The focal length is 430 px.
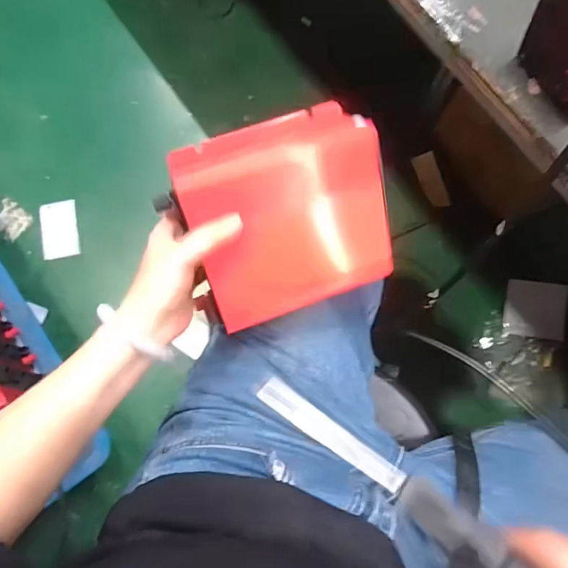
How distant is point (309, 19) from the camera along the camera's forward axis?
3.729 ft

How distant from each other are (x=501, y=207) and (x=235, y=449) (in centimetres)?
87.2

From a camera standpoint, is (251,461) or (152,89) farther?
(152,89)

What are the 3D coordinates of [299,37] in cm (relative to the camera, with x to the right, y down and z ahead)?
(4.2, -67.2, 116.7)

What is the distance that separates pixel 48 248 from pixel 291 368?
885 millimetres

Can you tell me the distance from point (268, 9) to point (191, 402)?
107.7 cm

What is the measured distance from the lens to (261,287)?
39.0 cm

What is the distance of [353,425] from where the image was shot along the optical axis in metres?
0.44

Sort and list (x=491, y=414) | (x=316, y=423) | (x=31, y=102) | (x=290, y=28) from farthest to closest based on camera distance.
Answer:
(x=290, y=28), (x=31, y=102), (x=491, y=414), (x=316, y=423)

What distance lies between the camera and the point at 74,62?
41.82 inches

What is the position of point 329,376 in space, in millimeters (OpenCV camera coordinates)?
(47, 97, 450)

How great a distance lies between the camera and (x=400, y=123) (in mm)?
1097

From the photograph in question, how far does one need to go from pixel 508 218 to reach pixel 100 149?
38.83 inches

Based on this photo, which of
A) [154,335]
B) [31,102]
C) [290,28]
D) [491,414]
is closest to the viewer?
[154,335]

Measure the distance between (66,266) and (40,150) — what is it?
0.29 metres

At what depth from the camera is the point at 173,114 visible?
110.5cm

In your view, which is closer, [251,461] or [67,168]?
[251,461]

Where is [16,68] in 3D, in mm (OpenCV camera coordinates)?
(-651, -525, 1043)

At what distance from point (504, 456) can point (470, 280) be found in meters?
0.65

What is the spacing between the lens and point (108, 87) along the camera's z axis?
3.507ft

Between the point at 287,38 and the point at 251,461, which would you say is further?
the point at 287,38

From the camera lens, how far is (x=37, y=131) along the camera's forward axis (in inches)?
41.44

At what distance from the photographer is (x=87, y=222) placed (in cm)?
108.6
